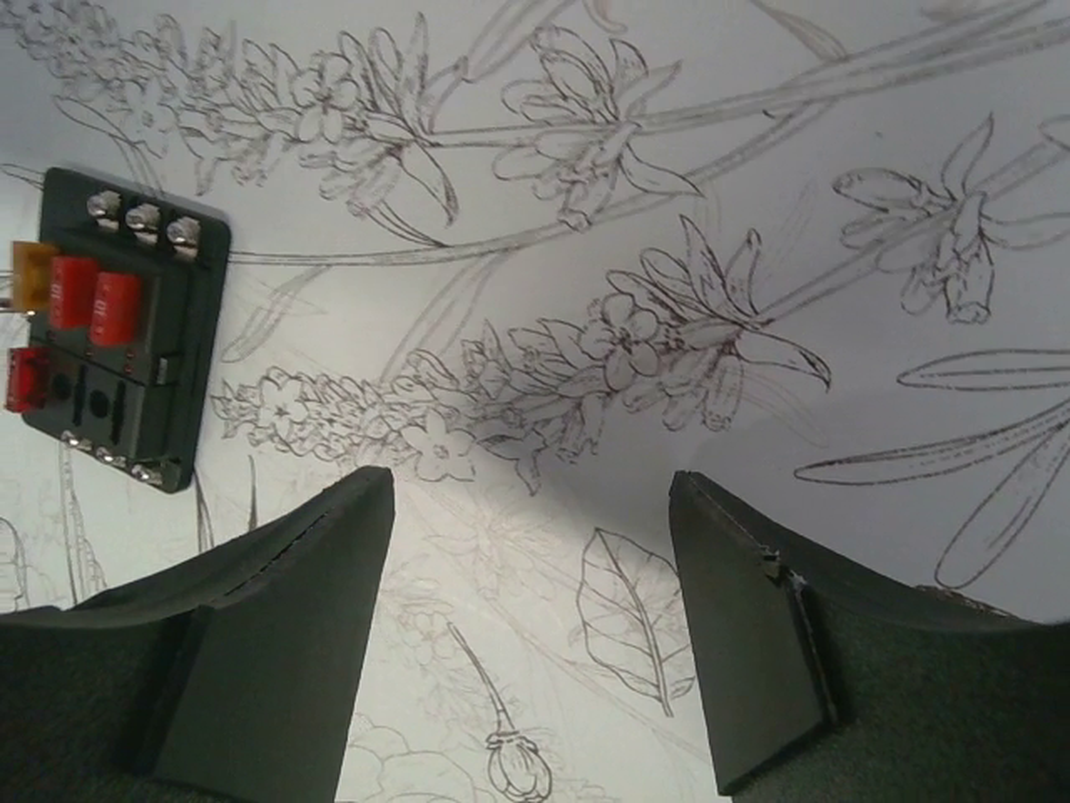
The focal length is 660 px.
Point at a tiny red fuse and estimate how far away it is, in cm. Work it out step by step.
Position in the image: (27, 363)
Edges: (25, 411), (29, 347)
Span in the image = √((29 - 25)² + (411 - 347)²) = 64 px
Real span ≈ 1.8 cm
Depth = focal length · real span / span in the image = 660 · 1.8 / 64 = 18.6 cm
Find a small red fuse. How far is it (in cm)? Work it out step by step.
Position in the image: (117, 305)
Edges: (112, 345), (120, 274)
Span in the image = √((120 - 112)² + (345 - 274)²) = 71 px
Real span ≈ 1.9 cm
Depth = focal length · real span / span in the image = 660 · 1.9 / 71 = 17.7 cm
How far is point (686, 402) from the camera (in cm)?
15.3
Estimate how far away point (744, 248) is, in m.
0.145
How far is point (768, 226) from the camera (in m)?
0.142
